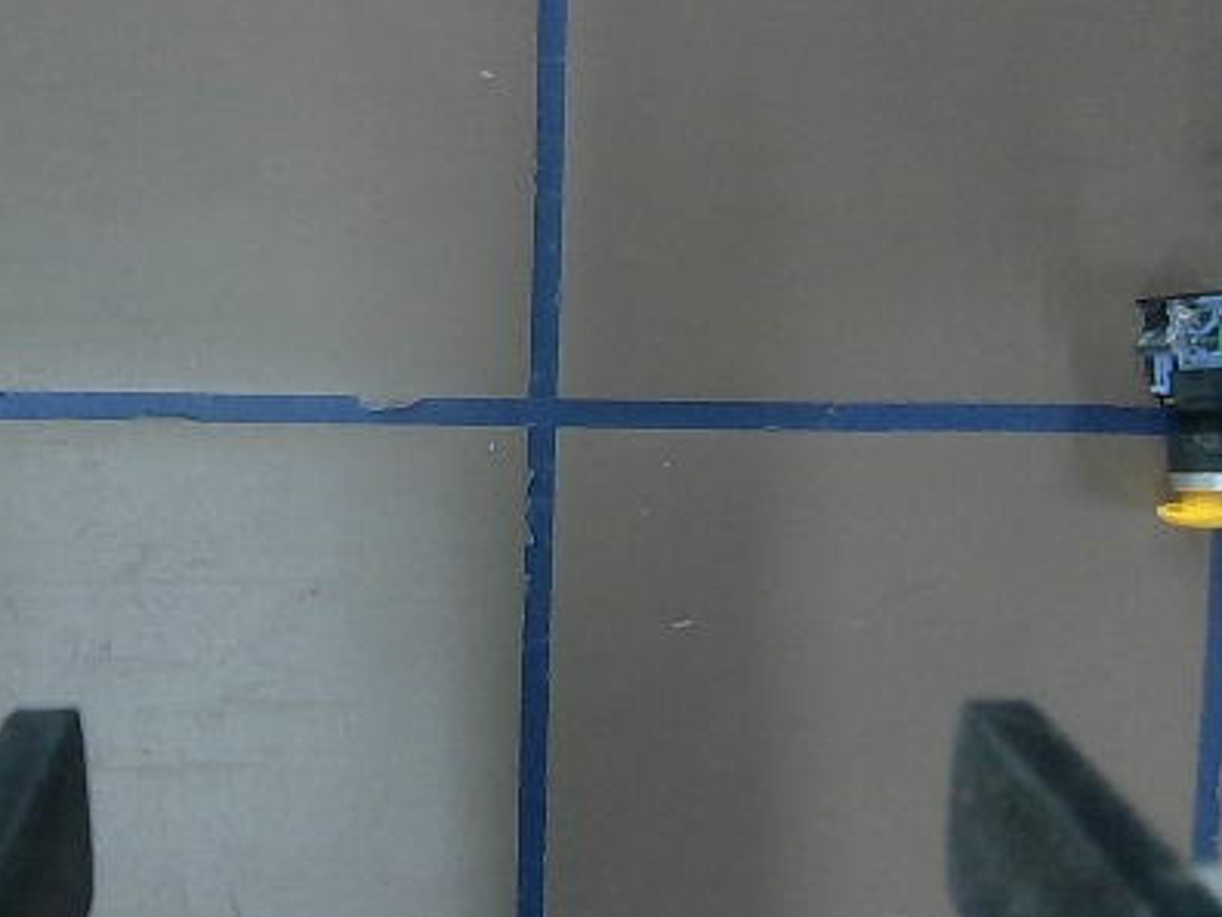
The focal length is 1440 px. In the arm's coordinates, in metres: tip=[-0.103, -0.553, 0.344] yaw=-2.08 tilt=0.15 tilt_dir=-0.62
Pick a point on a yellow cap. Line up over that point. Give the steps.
Yellow cap: at (1201, 507)
Going straight down, the gripper lands at: (455, 442)
Offset right in the picture ≈ 0.249 m
Offset up in the picture ≈ -0.025 m
Picture right, in the arm's axes = (cos(yaw), sin(yaw)) = (cos(-2.08), sin(-2.08)) = (-0.487, -0.873)
Picture up, in the arm's axes = (-sin(yaw), cos(yaw)) = (0.873, -0.487)
Move = offset right × picture right + offset up × picture up = 0.249 × (-0.487, -0.873) + (-0.025) × (0.873, -0.487) = (-0.143, -0.205) m
New position = tip + move = (-0.103, -0.553) + (-0.143, -0.205) = (-0.246, -0.758) m
Distance to move = √((-0.143)² + (-0.205)²) = 0.250 m
Lined up before moving (within 0.02 m)? 0.250 ≥ 0.02, so no
